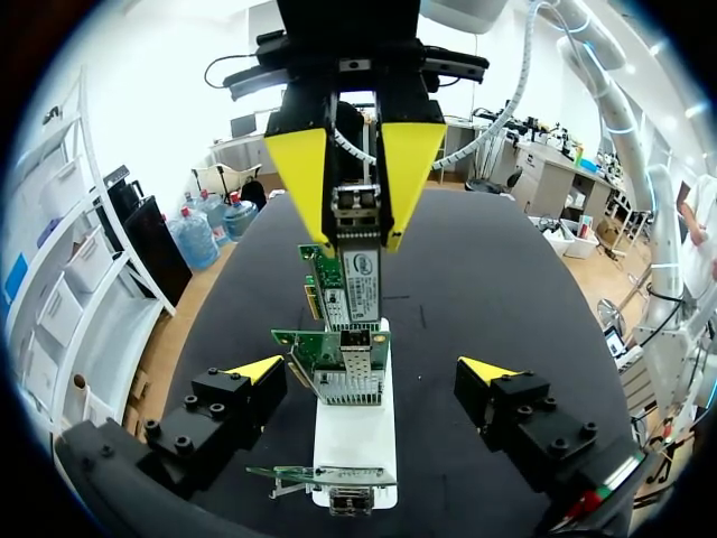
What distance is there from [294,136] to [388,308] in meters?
0.258

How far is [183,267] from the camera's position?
1336mm

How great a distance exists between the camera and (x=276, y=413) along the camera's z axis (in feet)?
0.692

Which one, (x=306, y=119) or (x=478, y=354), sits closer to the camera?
(x=306, y=119)

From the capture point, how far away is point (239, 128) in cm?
189.8

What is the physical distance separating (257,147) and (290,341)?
3.317 meters

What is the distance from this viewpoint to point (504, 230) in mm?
460

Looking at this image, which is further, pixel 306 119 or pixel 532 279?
pixel 532 279

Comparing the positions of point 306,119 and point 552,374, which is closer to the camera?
point 306,119

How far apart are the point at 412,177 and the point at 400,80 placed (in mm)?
63

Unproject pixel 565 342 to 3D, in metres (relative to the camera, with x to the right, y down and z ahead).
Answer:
(0.298, 0.104, 0.256)

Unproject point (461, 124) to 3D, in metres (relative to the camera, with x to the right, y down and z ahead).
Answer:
(0.929, -1.516, 1.919)

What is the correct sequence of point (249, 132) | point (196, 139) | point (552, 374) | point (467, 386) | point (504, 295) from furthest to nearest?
point (249, 132) > point (196, 139) > point (504, 295) > point (552, 374) > point (467, 386)

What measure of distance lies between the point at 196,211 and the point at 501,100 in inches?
132.95

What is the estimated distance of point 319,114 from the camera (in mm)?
96

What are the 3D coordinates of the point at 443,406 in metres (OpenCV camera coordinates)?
(0.080, 0.143, 0.218)

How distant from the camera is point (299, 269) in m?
0.377

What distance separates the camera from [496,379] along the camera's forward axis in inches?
2.80

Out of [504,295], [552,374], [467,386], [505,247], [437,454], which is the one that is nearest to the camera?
[467,386]

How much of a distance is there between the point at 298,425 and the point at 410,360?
0.148m

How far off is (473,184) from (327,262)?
167.7 cm

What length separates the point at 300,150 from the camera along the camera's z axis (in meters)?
0.098

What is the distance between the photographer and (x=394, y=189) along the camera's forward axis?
0.316 feet
